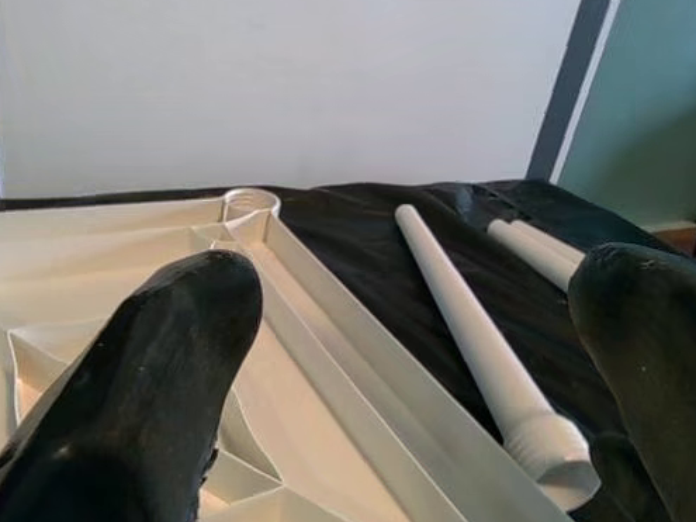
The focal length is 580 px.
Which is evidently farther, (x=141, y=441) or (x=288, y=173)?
(x=288, y=173)

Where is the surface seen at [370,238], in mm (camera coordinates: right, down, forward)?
(26, -26, 646)

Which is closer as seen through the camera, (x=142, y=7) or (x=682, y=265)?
(x=682, y=265)

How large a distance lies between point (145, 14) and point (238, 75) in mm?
120

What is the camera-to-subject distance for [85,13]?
58.6 cm

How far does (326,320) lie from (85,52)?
1.339 ft

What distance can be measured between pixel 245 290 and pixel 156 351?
0.089 ft

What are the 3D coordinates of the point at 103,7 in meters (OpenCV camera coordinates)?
(-0.253, -0.262, 0.591)

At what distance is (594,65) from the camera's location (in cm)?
96.2

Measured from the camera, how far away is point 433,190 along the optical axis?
78.9 centimetres

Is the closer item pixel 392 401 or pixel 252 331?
pixel 252 331

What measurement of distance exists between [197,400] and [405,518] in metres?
0.243

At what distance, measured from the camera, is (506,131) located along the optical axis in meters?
0.952

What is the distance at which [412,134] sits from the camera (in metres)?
0.853

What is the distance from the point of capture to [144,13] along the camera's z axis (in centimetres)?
61.0

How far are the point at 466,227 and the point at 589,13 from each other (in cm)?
50.4

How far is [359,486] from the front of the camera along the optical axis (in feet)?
0.998

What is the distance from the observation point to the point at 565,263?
0.579 metres

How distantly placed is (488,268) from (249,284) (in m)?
0.547

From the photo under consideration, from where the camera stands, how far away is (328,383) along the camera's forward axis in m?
0.369

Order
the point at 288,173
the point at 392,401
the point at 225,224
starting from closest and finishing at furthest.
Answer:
the point at 392,401 → the point at 225,224 → the point at 288,173

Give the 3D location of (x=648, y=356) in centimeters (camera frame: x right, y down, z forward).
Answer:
(4.2, 1.3, 7.7)

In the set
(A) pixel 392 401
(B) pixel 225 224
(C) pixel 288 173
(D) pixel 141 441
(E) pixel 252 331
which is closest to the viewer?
(D) pixel 141 441
